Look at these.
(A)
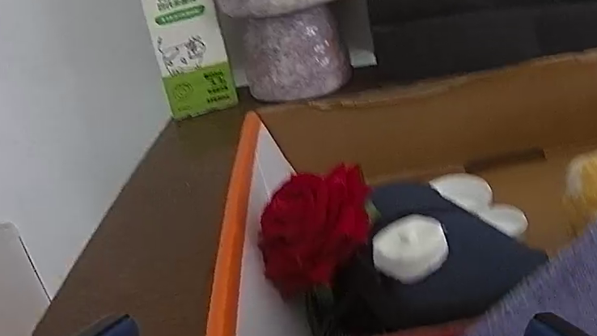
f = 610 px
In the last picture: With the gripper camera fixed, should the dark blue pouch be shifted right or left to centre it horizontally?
left
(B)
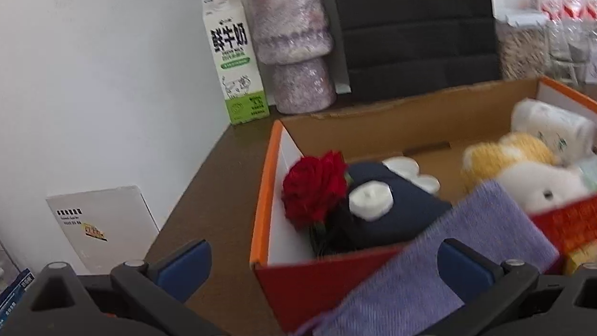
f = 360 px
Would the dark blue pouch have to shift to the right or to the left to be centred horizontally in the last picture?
left
